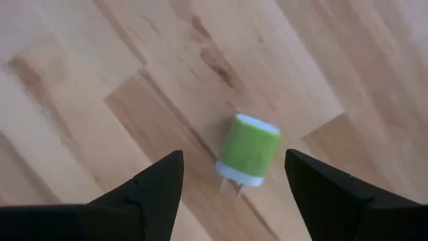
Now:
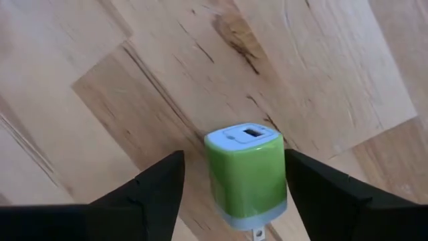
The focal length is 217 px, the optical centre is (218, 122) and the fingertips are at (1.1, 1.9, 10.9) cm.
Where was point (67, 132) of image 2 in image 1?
[98, 133]
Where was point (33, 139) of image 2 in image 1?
[74, 140]
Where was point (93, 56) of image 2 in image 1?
[120, 78]
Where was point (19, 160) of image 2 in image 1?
[61, 157]
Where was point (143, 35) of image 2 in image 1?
[154, 63]
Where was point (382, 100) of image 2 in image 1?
[319, 102]
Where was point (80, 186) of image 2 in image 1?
[105, 176]
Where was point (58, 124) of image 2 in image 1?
[92, 128]
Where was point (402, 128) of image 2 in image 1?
[335, 121]
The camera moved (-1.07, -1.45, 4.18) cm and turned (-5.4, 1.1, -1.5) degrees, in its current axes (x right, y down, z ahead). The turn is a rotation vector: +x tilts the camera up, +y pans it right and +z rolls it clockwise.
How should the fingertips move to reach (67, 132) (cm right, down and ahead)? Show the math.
In image 1: (98, 133)
Lens distortion: small
Without the rotation = (98, 133) rotated by (5.4, -1.1, 1.5) degrees = (92, 109)
Parallax in x = 92 - 67 = 25 px
Pixels from centre = 92 - 218 = -126 px
Depth = (focal length · move right - pixels from centre · move ahead) / parallax = (217 · (-1.07) - (-126) · 4.18) / 25 = (-232.19 - (-526.68)) / 25 = 294.49 / 25 = 11.8 cm
Right of the camera = (x - centre x) · depth / focal length = (67 - 218) · 11.8 / 217 = -8.2 cm
Down from the camera = (y - centre y) · depth / focal length = (132 - 122) · 11.8 / 217 = 0.5 cm
From the fingertips = (right, down, depth) - fingertips = (-8.2, 0.5, 11.8) - (1.1, 1.9, 10.9) = (-9.3, -1.4, 0.9) cm
Would the fingertips close on that exact spot? no
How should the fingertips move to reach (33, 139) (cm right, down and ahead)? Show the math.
In image 1: (74, 140)
Lens distortion: small
Without the rotation = (74, 140) rotated by (5.4, -1.1, 1.5) degrees = (68, 116)
Parallax in x = 68 - 33 = 35 px
Pixels from centre = 68 - 218 = -150 px
Depth = (focal length · move right - pixels from centre · move ahead) / parallax = (217 · (-1.07) - (-150) · 4.18) / 35 = (-232.19 - (-627)) / 35 = 394.81 / 35 = 11.3 cm
Right of the camera ≈ -9.8 cm
Down from the camera ≈ 0.9 cm
From the fingertips = (right, down, depth) - fingertips = (-9.8, 0.9, 11.3) - (1.1, 1.9, 10.9) = (-10.9, -1.0, 0.4) cm
Would the fingertips close on that exact spot? no
